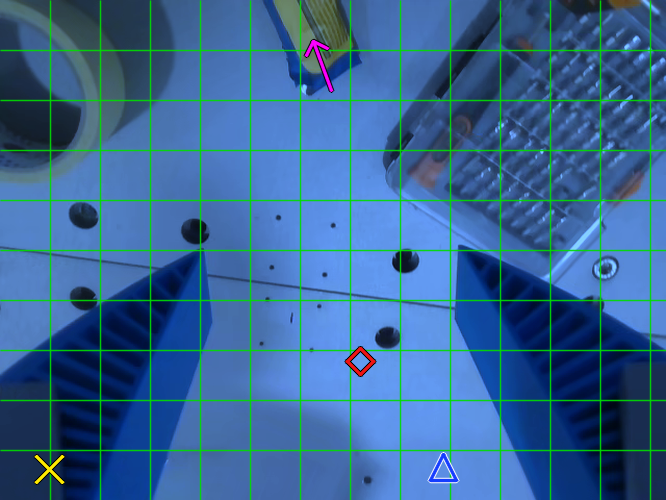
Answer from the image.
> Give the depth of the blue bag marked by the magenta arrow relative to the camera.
Approximately 33.4 cm
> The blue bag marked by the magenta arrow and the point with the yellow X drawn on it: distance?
Approximately 28.8 cm
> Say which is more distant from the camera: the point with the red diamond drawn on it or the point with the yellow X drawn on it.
The point with the red diamond drawn on it
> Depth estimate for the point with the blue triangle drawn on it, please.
Approximately 49.4 cm
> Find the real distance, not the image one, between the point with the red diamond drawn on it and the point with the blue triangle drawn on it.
Approximately 11.7 cm
